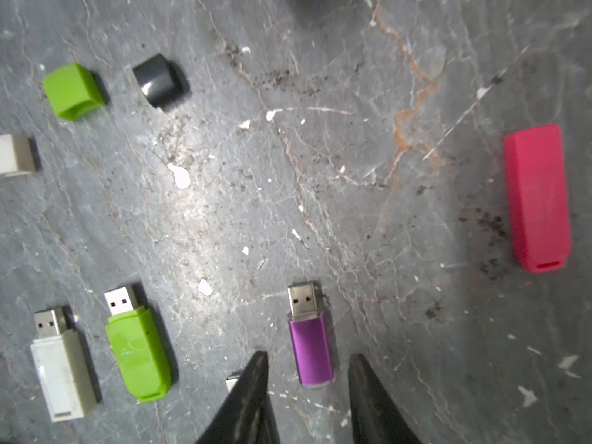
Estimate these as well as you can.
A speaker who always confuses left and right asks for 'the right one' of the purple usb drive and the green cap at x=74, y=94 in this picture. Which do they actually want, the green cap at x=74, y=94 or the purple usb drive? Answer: The green cap.
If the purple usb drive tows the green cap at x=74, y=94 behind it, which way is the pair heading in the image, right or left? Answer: Right.
